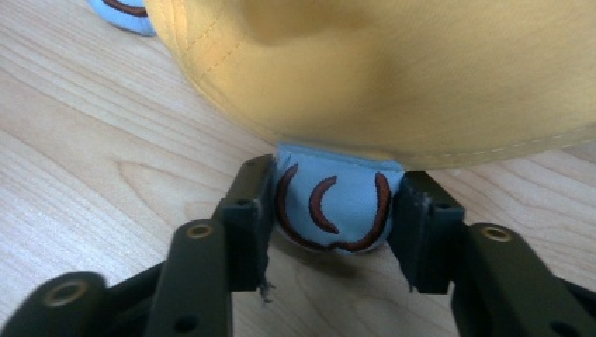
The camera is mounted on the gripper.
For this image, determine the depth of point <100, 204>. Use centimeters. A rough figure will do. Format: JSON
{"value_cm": 11}
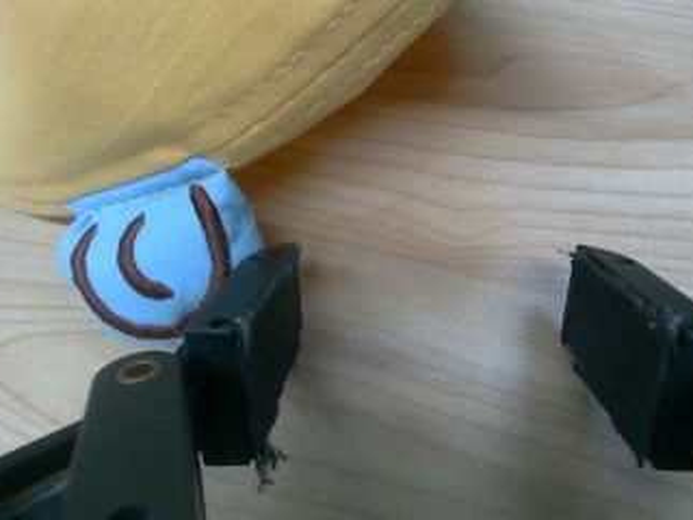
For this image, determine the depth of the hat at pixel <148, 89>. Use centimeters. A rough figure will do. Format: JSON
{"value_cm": 8}
